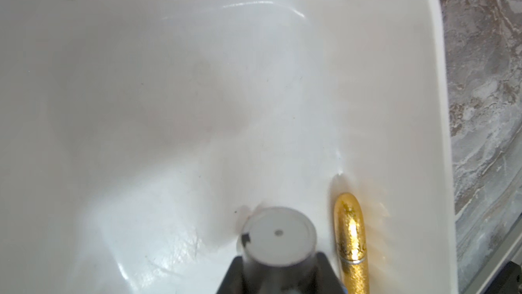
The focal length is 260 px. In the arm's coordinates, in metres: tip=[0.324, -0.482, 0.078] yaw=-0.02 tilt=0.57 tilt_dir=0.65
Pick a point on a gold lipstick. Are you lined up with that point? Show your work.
Gold lipstick: at (346, 212)
Going straight down, the gripper lands at: (234, 204)
Gap right in the image ≈ 0.070 m
Gap up in the image ≈ -0.016 m
Image right, in the arm's axes = (cos(yaw), sin(yaw)) = (cos(-0.02), sin(-0.02)) = (1.000, -0.020)
Image up, in the arm's axes = (-sin(yaw), cos(yaw)) = (0.020, 1.000)
Move = gap right · image right + gap up · image up = 0.070 · (1.000, -0.020) + (-0.016) · (0.020, 1.000) = (0.070, -0.017) m
Goal = tip + move = (0.324, -0.482) + (0.070, -0.017) = (0.394, -0.499) m
Length of the move = √(0.070² + (-0.017)²) = 0.072 m
Lined up (within 0.02 m)? 0.072 ≥ 0.02, so no
